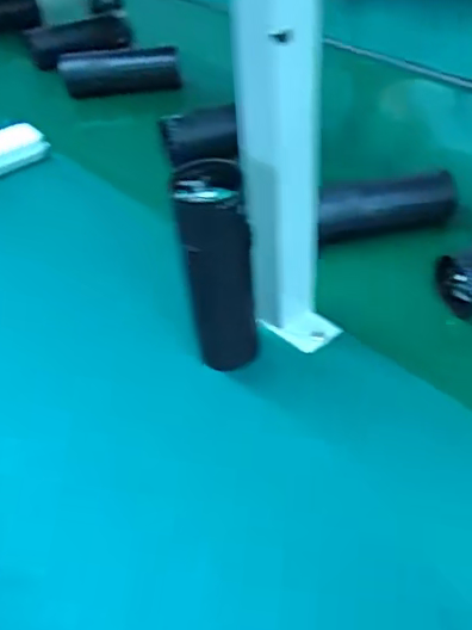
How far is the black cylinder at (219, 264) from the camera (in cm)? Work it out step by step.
Edge pixels: (200, 159), (234, 371)
Physical span ≈ 16.1 cm
Span in the image = √((234 - 200)² + (371 - 159)²) = 215 px
Focal length ≈ 680 px
Distance = focal length × physical span / span in the image = 680 × 16.1 / 215 = 50.9 cm
